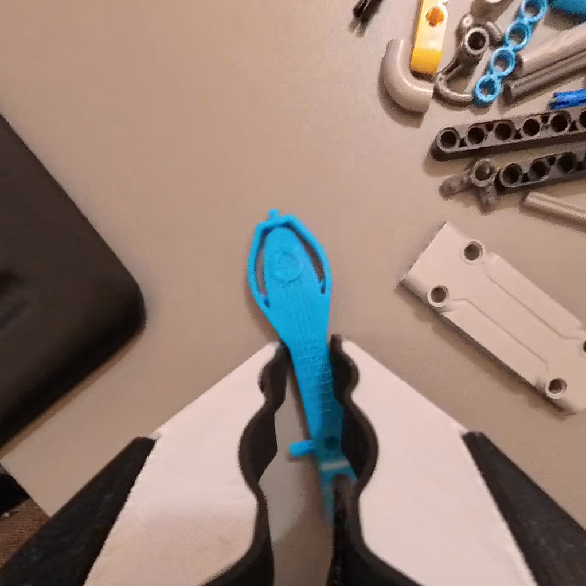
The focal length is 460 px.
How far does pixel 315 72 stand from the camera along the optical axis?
0.520 ft

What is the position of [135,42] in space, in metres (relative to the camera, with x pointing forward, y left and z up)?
(0.163, 0.047, 0.072)

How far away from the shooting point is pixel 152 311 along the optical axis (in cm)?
15.9

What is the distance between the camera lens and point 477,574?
5.9cm

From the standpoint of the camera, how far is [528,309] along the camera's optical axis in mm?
142

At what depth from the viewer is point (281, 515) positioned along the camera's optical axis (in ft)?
0.499

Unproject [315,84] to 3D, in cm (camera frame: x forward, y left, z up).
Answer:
(15.8, -0.8, 6.0)

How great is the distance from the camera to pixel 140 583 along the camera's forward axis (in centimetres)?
6.0

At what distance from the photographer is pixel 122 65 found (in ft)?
0.534

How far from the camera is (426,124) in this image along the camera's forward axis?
155mm

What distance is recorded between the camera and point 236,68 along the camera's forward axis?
0.160m
